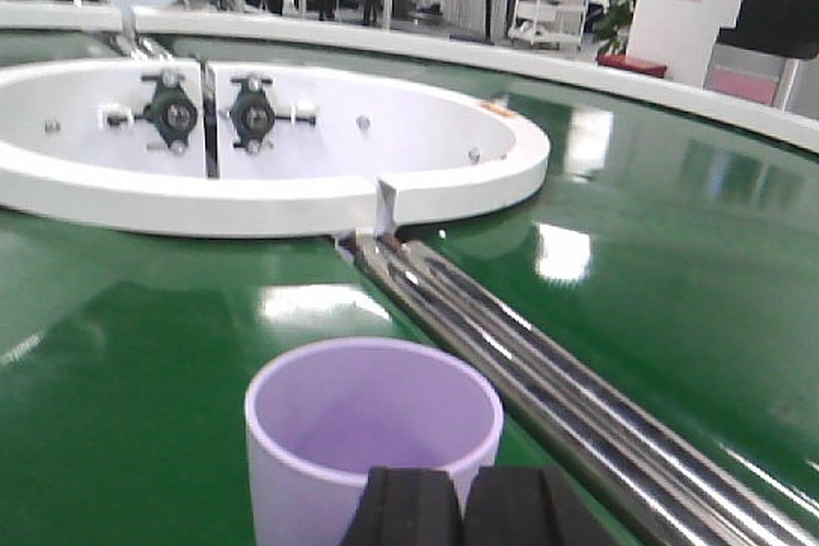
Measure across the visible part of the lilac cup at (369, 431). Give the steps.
Actual size: about 8.2 cm
Endpoints: (254, 513), (464, 364)
Size in pixels = sqrt((464 - 254)^2 + (513 - 364)^2) = 257 px
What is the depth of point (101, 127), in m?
0.948
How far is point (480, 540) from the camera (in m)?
0.098
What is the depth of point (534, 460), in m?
0.390
